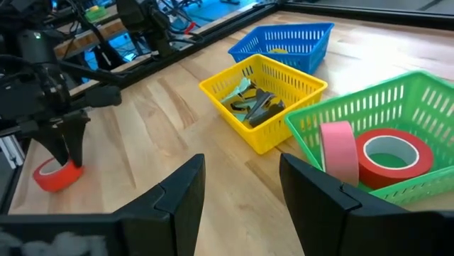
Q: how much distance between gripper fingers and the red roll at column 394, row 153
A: Approx. 0.197 m
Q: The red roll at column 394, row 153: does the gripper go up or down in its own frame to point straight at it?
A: Down
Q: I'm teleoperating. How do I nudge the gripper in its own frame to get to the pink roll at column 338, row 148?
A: Right: 0.087 m; down: 0.033 m; forward: 0.084 m
